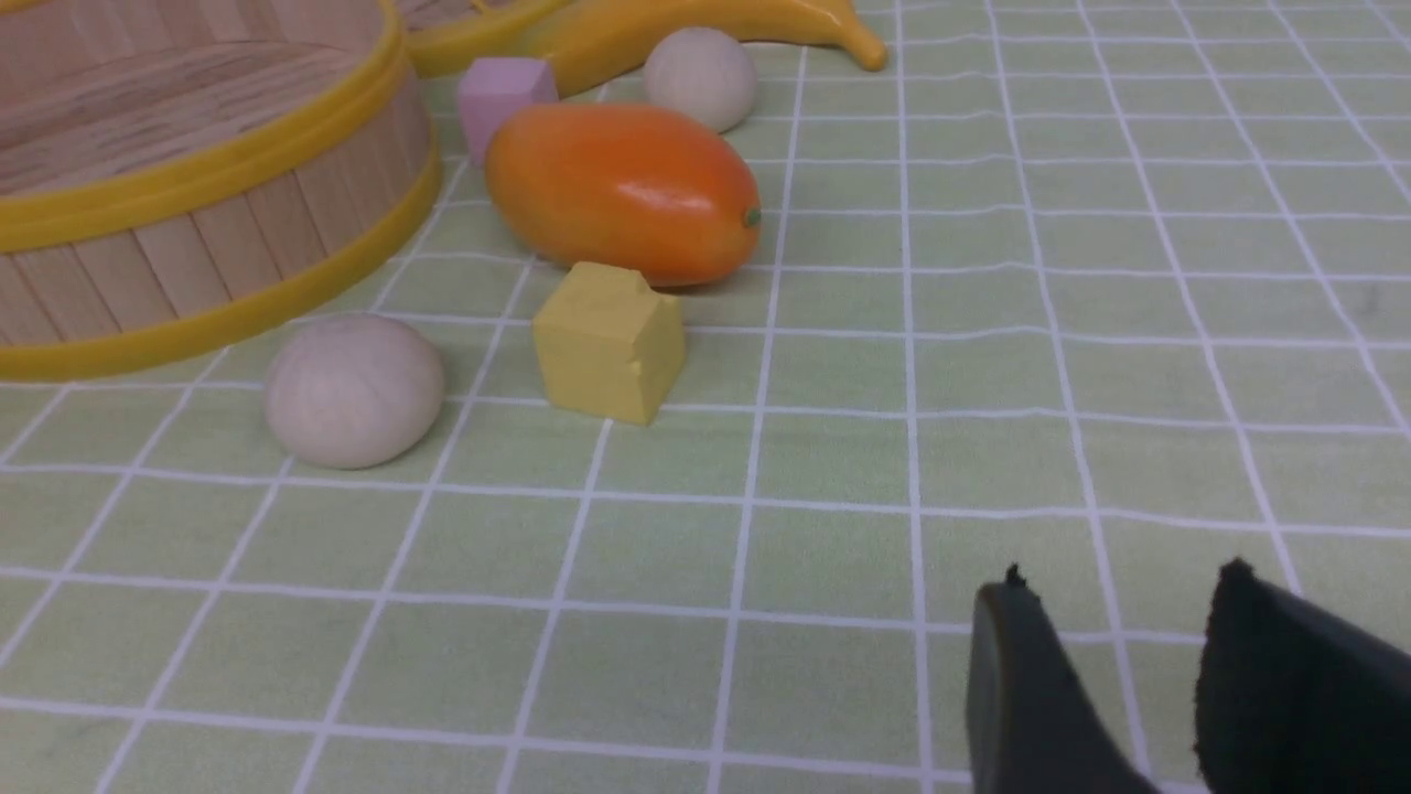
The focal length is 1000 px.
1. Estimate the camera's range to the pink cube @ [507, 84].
Looks like 42.2 cm.
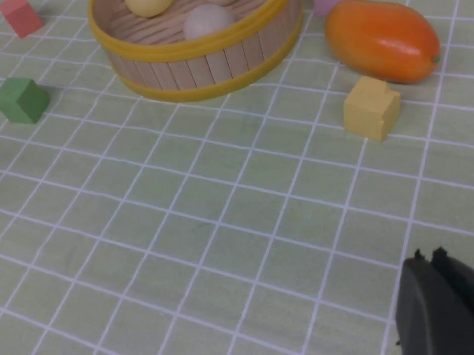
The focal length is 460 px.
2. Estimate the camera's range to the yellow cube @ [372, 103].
Looks like 37.3 cm.
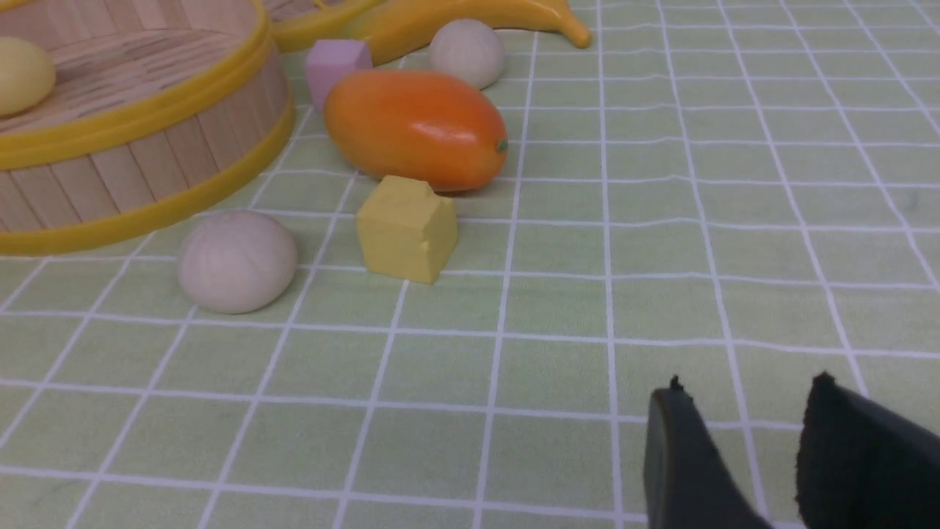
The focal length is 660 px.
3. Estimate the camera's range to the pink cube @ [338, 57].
Looks like 42.2 cm.
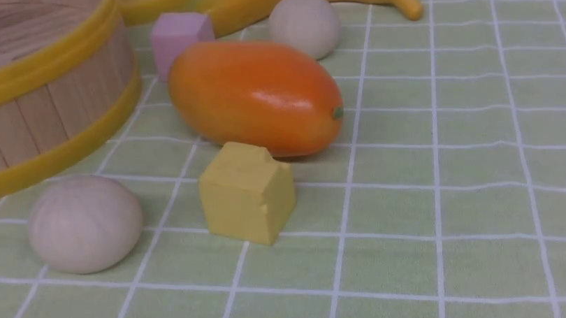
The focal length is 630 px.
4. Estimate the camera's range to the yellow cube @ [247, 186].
Looks like 29.9 cm.
